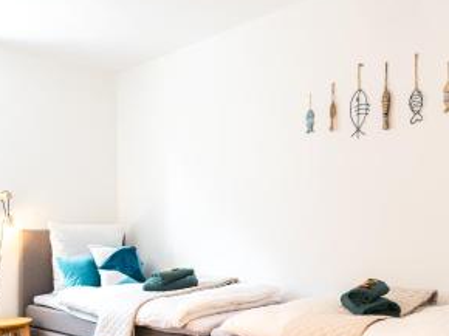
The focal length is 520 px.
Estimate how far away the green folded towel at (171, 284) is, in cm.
345.1
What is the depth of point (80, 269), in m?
3.921
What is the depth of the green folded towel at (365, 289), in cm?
257.8
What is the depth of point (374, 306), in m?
2.482
